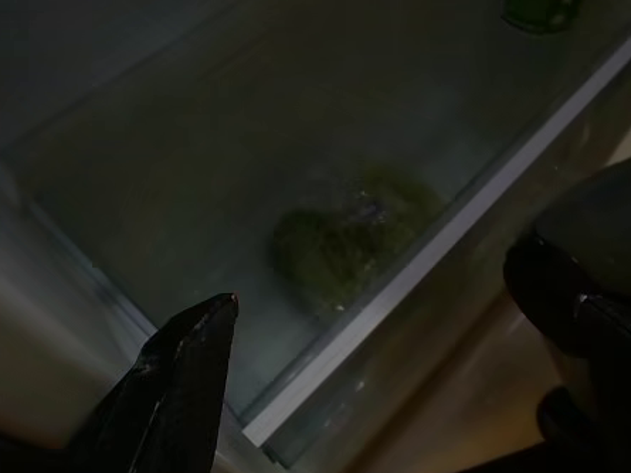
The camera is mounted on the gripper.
Q: Which one is farther, camera-wise: the point at [223, 271] or the point at [447, 251]?
Options: the point at [223, 271] | the point at [447, 251]
A: the point at [223, 271]
Q: Is the point at [299, 319] at a shallower depth than the point at [336, 360]?
Options: Yes | No
A: No
Q: i need the depth for the point at [389, 302]
Options: 71.2 cm | 33.8 cm
A: 33.8 cm
